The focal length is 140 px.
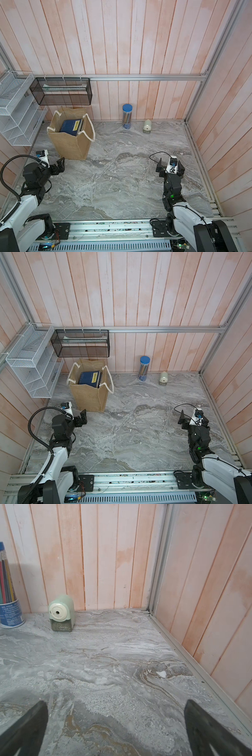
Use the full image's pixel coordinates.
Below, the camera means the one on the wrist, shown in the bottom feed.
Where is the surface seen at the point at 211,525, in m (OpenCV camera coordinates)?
(0.203, -0.233, 0.349)

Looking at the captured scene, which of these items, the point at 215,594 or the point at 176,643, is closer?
the point at 215,594

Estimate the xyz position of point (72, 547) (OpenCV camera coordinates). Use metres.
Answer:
(-0.179, -0.254, 0.454)

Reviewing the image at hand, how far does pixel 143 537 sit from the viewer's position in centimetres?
48.7

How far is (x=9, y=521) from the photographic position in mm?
388

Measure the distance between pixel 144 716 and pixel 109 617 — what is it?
334mm

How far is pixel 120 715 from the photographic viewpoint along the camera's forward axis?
9.04 inches

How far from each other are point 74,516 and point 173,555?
335mm

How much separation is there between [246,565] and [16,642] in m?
0.541

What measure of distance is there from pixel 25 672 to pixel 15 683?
1.04 inches

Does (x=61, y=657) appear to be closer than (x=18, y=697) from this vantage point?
No

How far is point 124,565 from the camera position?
516mm

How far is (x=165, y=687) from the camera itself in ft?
0.931

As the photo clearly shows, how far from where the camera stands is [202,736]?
0.268 ft

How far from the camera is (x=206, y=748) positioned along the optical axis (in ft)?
0.268

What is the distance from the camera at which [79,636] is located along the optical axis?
0.396 metres

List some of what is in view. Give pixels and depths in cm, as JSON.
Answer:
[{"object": "tabletop", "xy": [97, 668], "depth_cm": 30.5}, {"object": "green pencil sharpener", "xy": [61, 614], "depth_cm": 36.4}]
